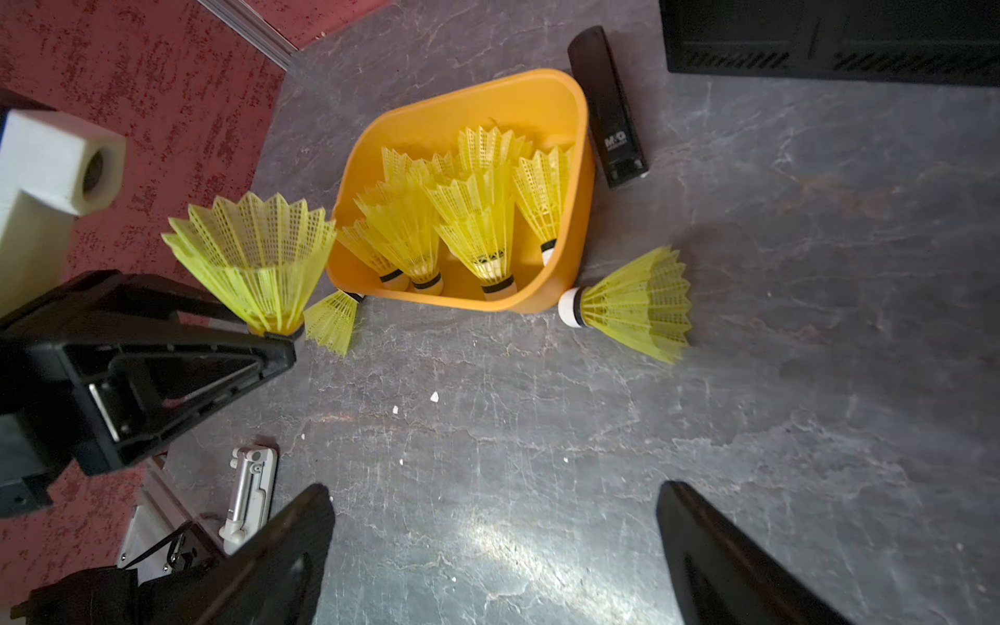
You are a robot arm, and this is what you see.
[request] How far are the fingers' ends from the orange storage box near column 466, row 102? Round it.
[reply] The gap from the gripper tips to the orange storage box near column 466, row 102 is around 28 centimetres.
